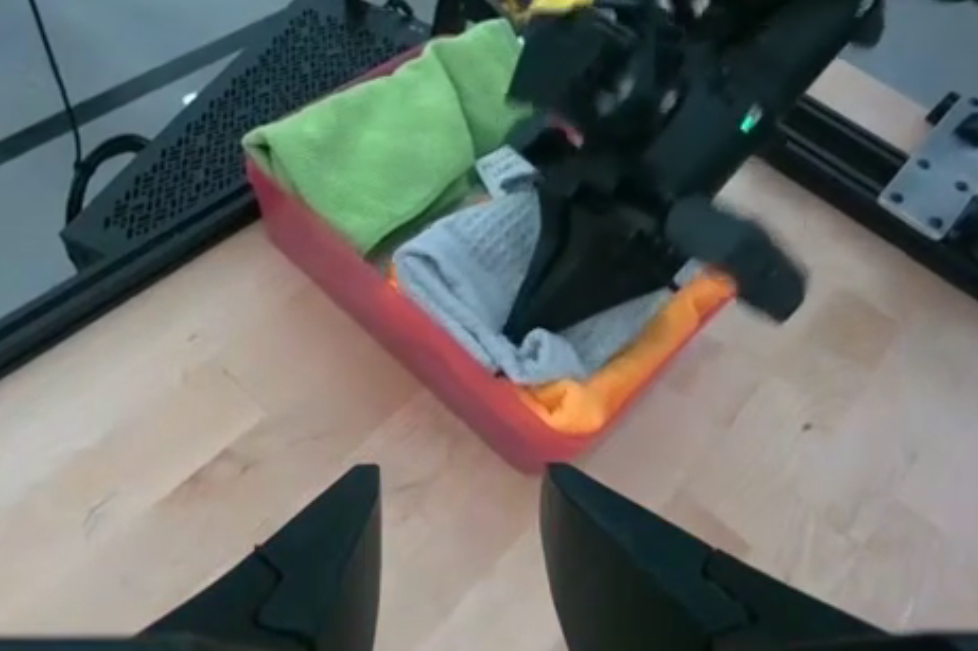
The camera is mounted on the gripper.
Moving straight along its axis, the tool tip reaches the level of the grey towel near column 486, row 268 after 24.7 cm.
To bring the tool in line with the grey towel near column 486, row 268, nudge it right.
